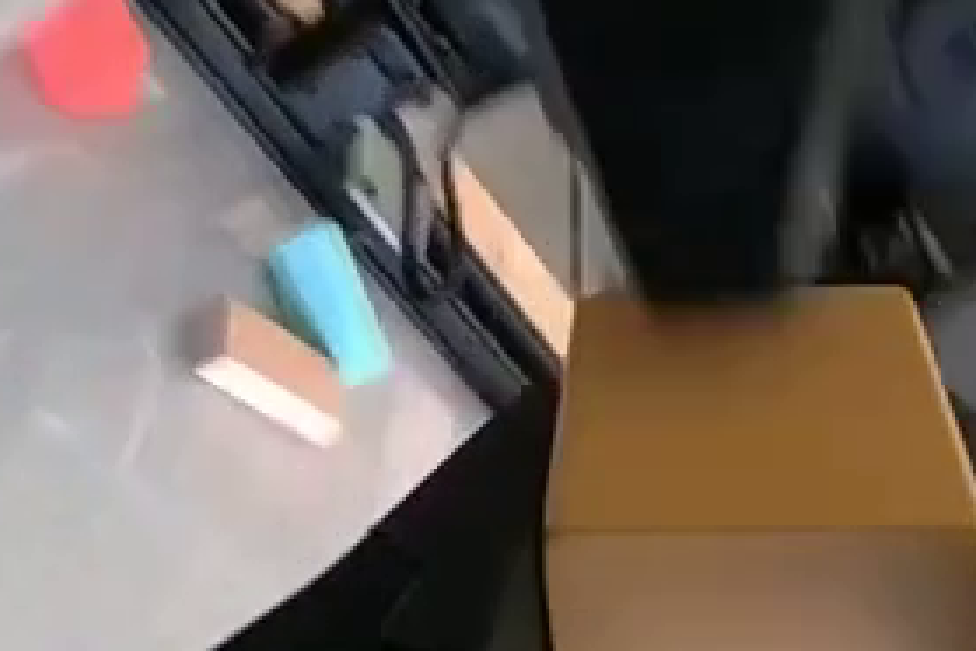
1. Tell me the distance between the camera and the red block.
approximately 38.2 centimetres
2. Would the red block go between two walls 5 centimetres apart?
yes
